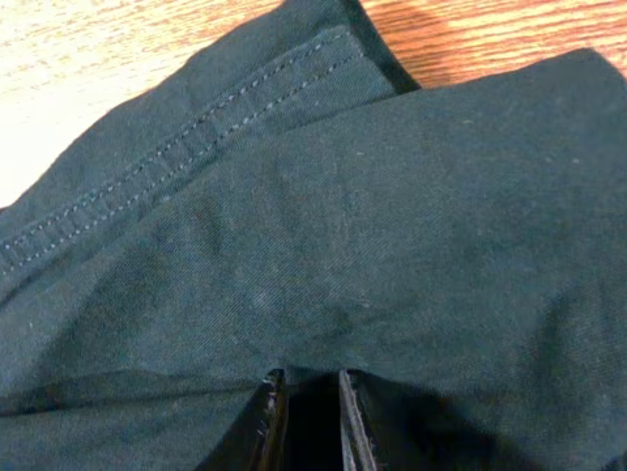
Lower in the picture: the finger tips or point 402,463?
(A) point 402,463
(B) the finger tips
A
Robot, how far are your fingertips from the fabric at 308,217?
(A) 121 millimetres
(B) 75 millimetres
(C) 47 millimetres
C
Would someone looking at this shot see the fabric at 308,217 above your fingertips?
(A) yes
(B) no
A
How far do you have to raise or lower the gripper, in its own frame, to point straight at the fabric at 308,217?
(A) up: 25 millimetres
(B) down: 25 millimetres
A
